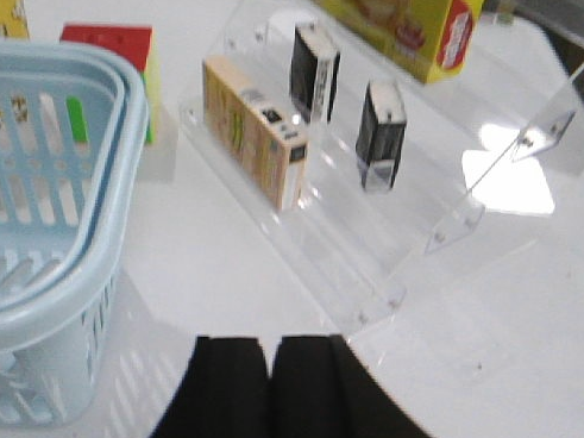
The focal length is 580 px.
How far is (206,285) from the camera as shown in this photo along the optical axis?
1.612 ft

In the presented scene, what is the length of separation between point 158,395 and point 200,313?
0.247 feet

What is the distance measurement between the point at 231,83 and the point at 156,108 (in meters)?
0.119

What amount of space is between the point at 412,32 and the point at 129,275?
0.981ft

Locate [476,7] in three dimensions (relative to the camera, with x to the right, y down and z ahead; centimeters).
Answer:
(13.1, -15.1, 43.1)

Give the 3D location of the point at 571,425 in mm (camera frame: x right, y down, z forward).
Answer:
(203, 150, 441)

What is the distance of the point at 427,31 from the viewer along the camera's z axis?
0.441m

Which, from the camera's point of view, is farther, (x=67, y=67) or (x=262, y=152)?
(x=262, y=152)

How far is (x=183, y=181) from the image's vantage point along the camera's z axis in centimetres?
57.2

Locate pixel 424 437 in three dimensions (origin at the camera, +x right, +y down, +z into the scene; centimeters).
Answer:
(1.8, 3.0, 8.2)

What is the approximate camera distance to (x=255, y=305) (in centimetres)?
48.2

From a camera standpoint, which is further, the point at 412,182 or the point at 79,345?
the point at 412,182

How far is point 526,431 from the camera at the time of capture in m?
0.434

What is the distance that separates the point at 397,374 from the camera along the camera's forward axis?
1.490 ft

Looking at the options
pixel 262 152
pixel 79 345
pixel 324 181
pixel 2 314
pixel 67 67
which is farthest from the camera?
pixel 324 181

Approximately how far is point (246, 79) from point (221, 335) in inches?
9.66

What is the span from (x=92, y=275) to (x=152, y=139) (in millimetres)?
358

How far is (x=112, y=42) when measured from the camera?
572mm

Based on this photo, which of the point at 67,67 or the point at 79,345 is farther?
the point at 67,67

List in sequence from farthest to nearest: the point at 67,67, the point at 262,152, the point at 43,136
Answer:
the point at 262,152, the point at 43,136, the point at 67,67

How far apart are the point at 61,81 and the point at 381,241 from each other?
0.306 meters

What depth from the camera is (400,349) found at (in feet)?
1.540

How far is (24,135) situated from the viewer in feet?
1.411
